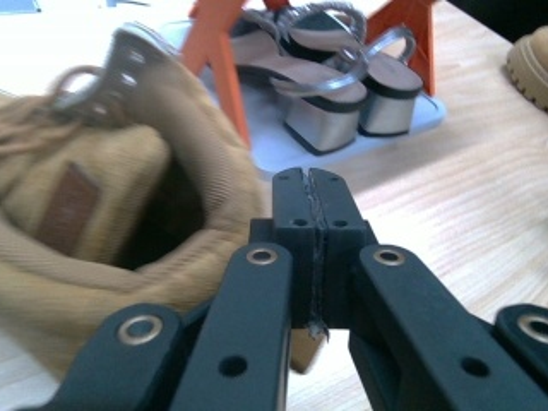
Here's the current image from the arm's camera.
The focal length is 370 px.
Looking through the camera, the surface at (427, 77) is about 40.0 cm away.
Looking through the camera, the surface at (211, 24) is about 28.2 cm away.
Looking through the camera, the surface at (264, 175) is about 30.1 cm away.
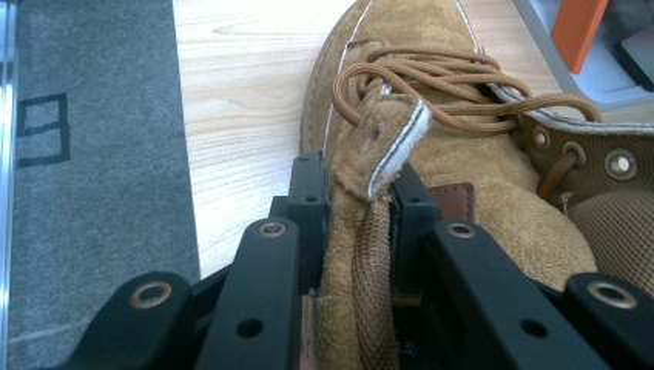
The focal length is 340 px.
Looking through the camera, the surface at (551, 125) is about 10.5 cm away.
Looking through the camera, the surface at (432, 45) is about 15.9 cm away.
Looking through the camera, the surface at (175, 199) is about 83.1 cm away.
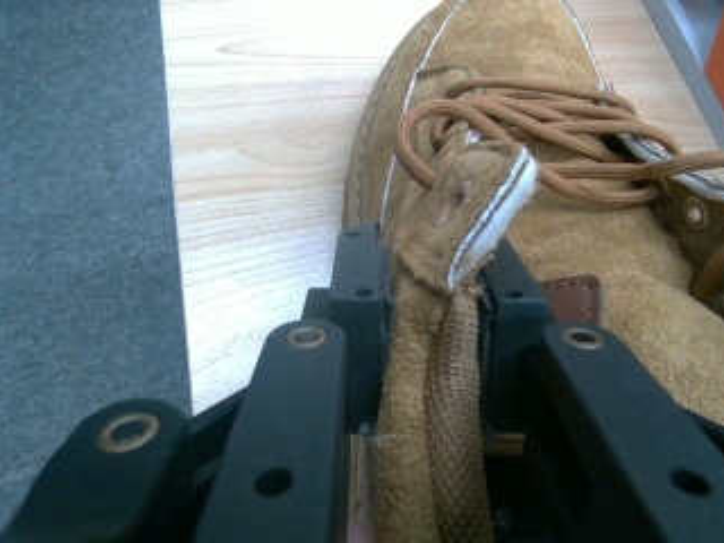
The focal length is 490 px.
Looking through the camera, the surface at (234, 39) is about 25.9 cm away.
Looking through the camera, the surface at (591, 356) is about 6.9 cm away.
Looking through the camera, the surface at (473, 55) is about 17.9 cm away.
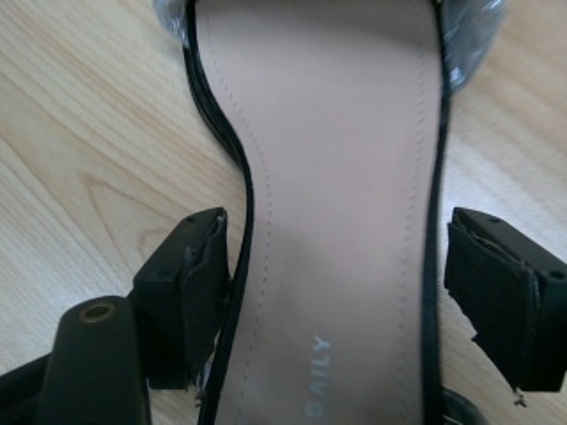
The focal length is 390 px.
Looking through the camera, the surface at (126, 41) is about 14.5 cm away.
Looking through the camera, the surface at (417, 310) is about 9.5 cm away.
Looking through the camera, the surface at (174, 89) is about 14.0 cm away.
